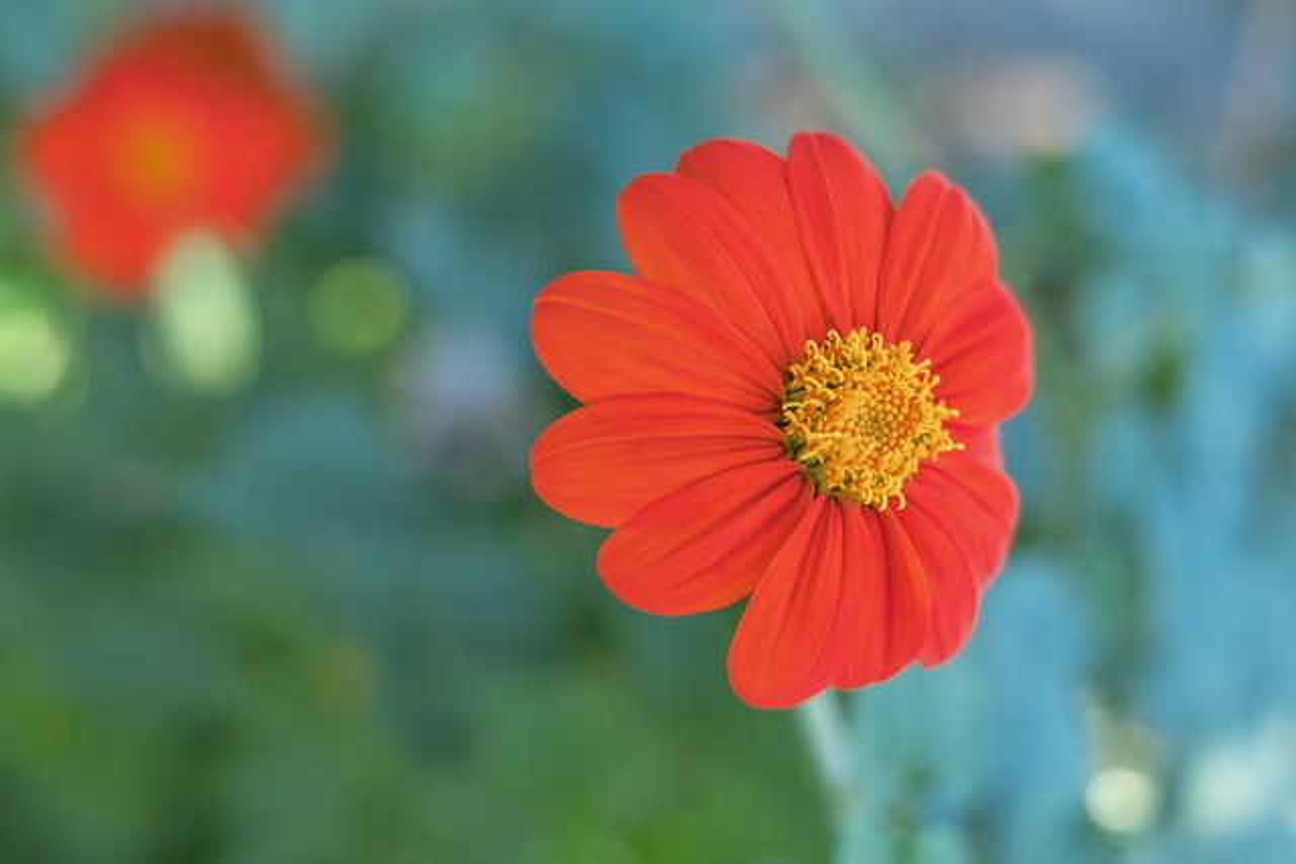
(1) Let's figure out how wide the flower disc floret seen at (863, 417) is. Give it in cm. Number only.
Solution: 2.2
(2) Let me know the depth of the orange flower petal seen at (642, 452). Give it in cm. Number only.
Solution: 26.2
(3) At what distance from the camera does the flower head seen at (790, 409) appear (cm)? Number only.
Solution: 27.4
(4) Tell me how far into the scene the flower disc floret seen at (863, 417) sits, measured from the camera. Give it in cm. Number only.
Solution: 27.8
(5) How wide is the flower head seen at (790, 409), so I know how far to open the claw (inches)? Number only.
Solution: 2.5
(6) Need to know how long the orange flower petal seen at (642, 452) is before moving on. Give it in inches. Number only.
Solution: 1.1
